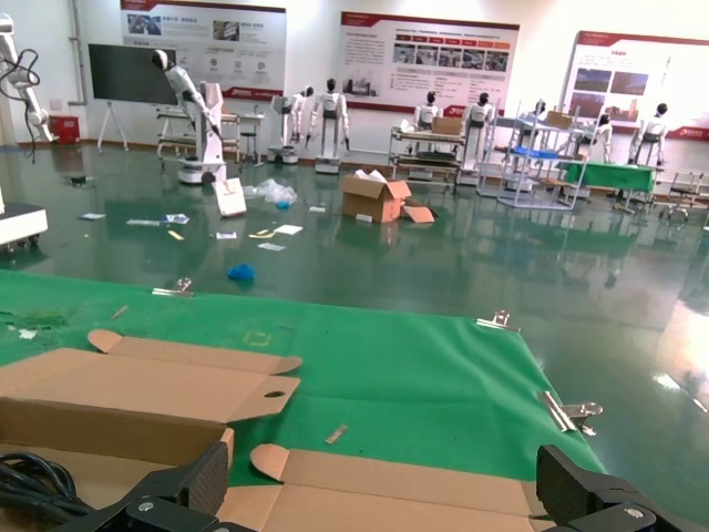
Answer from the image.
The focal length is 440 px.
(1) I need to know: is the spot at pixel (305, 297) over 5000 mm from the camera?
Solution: No
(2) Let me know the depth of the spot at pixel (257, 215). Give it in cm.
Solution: 423.9 cm
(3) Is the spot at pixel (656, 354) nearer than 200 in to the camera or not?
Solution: Yes
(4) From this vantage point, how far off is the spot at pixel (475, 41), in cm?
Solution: 604.2 cm
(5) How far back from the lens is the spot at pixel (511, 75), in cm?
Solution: 612.7 cm
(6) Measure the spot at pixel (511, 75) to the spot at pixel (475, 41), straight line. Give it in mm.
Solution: 695 mm
